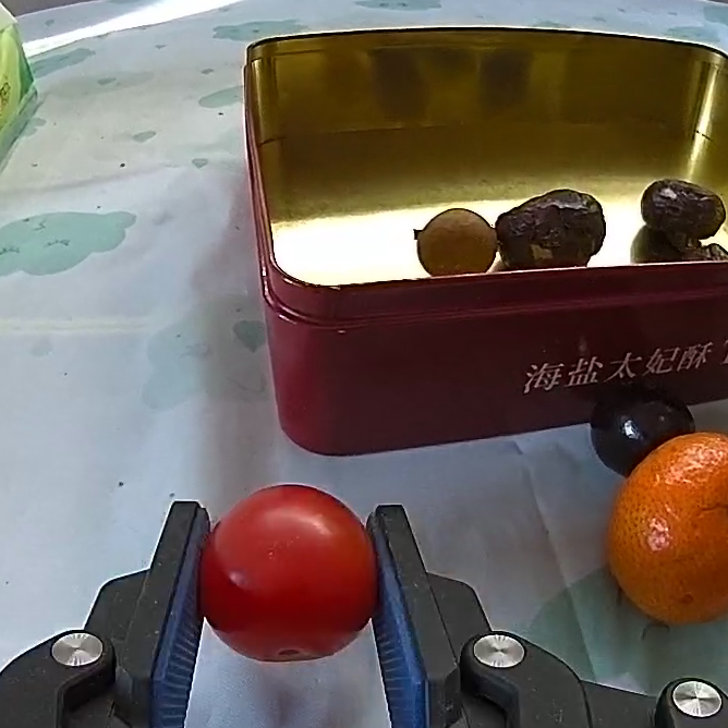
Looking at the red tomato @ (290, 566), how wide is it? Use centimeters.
2.9
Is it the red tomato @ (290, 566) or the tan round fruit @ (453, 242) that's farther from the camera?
tan round fruit
